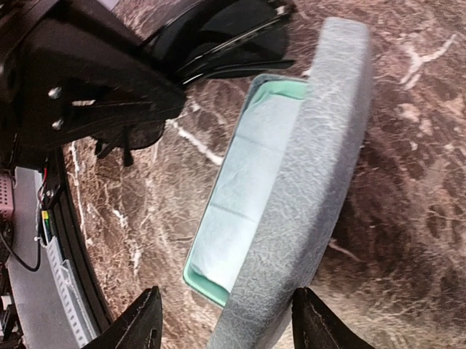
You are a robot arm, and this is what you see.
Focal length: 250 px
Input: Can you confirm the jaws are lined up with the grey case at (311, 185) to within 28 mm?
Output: No.
